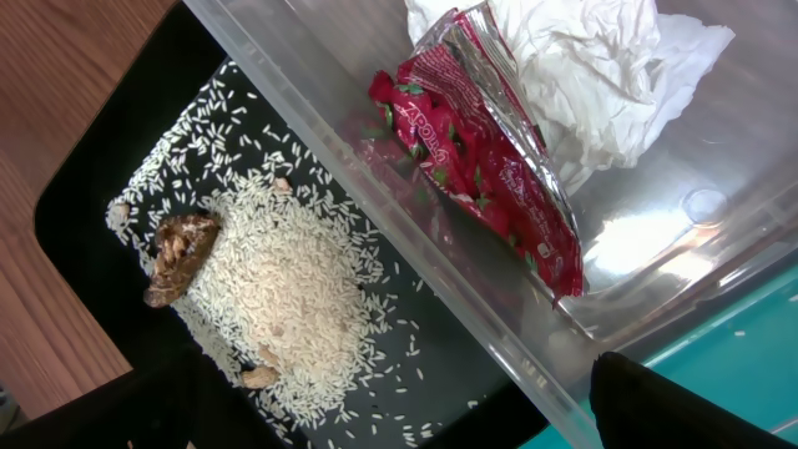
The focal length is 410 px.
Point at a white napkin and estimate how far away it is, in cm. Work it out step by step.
Pixel: (614, 57)
Edge pixels: (528, 98), (703, 26)
Size in pixels = √((703 − 528)² + (98 − 26)²) = 189 px
Physical size ≈ 7.4 cm
Distance from the camera = focal length × physical size ÷ size in pixels = 410 × 7.4 ÷ 189 = 16.1 cm
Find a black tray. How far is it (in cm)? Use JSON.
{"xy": [181, 56], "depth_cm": 22.3}
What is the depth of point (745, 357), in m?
0.187
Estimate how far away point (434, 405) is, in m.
0.230
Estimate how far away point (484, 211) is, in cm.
16.3
